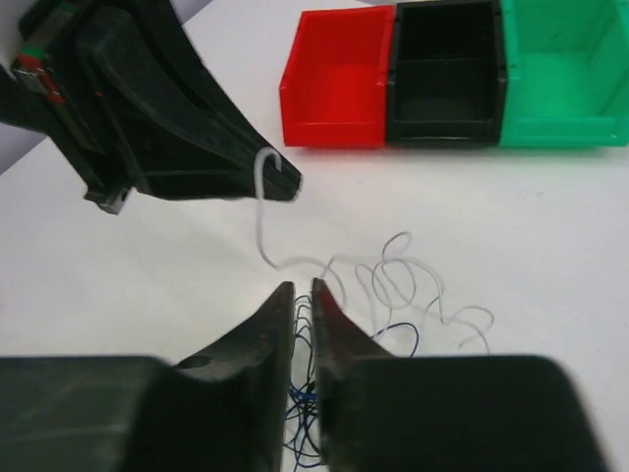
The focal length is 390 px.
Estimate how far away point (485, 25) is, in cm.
45.9
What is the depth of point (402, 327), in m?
0.366
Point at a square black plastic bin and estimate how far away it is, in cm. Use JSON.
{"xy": [446, 92], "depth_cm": 49.2}
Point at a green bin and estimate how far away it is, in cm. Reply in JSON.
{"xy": [566, 44], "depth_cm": 47.1}
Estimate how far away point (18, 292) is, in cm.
46.9
